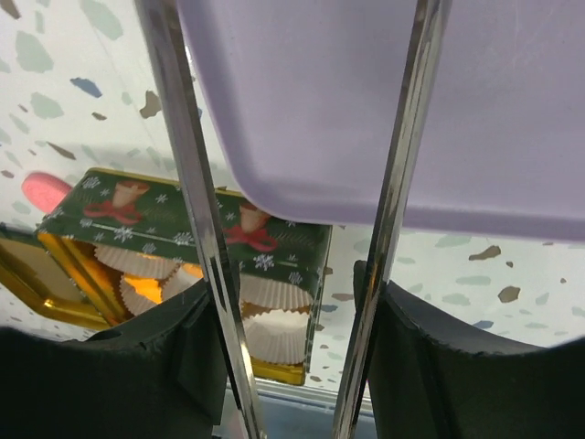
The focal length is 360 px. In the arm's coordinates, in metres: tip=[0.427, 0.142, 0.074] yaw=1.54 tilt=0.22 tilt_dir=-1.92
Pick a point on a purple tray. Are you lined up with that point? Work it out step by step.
Purple tray: at (302, 75)
Going straight down, the gripper lands at: (321, 175)
Offset right in the picture ≈ -0.011 m
Offset up in the picture ≈ 0.055 m
Picture right, in the arm's axes = (cos(yaw), sin(yaw)) = (cos(1.54), sin(1.54)) = (0.031, 1.000)
Picture up, in the arm's axes = (-sin(yaw), cos(yaw)) = (-1.000, 0.031)
Move = offset right * picture right + offset up * picture up = -0.011 * (0.031, 1.000) + 0.055 * (-1.000, 0.031) = (-0.055, -0.009) m
Target = tip + move = (0.427, 0.142) + (-0.055, -0.009) = (0.372, 0.133) m
Distance to move = sqrt((-0.055)^2 + (-0.009)^2) = 0.056 m
Lined up (within 0.02 m)? 0.056 >= 0.02, so no
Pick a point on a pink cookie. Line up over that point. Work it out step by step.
Pink cookie: at (46, 191)
Going straight down, the gripper lands at: (321, 175)
Offset right in the picture ≈ -0.198 m
Offset up in the picture ≈ -0.046 m
Picture right, in the arm's axes = (cos(yaw), sin(yaw)) = (cos(1.54), sin(1.54)) = (0.031, 1.000)
Picture up, in the arm's axes = (-sin(yaw), cos(yaw)) = (-1.000, 0.031)
Move = offset right * picture right + offset up * picture up = -0.198 * (0.031, 1.000) + (-0.046) * (-1.000, 0.031) = (0.040, -0.199) m
Target = tip + move = (0.427, 0.142) + (0.040, -0.199) = (0.467, -0.057) m
Distance to move = sqrt(0.040^2 + (-0.199)^2) = 0.203 m
Lined up already (within 0.02 m)? 0.203 >= 0.02, so no
